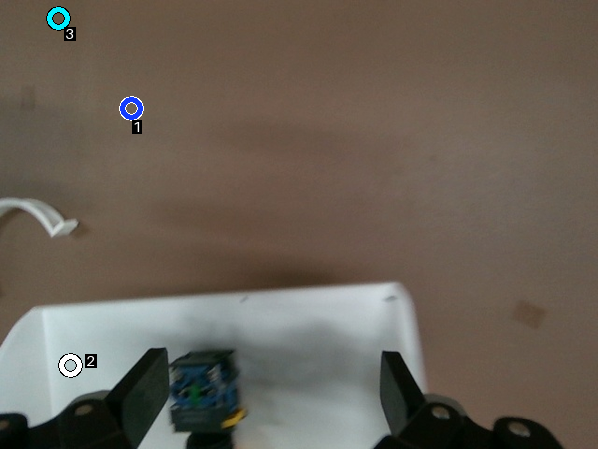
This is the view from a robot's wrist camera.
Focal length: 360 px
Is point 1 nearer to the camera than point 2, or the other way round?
point 2

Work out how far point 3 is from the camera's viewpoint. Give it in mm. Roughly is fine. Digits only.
490

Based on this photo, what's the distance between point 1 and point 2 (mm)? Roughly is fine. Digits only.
337

